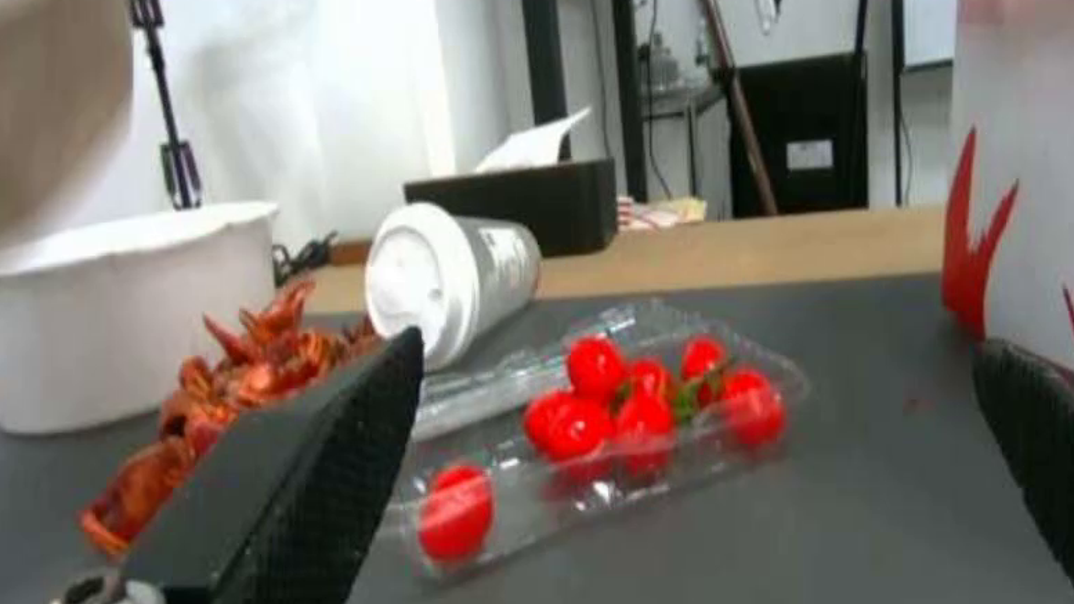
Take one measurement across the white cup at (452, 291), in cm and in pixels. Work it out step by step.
Physical span ≈ 12.6 cm
Edges: (366, 271), (521, 307)
Span in pixels = √((521 - 366)² + (307 - 271)²) = 159 px
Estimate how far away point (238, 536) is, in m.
0.074
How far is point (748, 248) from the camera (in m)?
0.701
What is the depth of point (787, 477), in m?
0.315
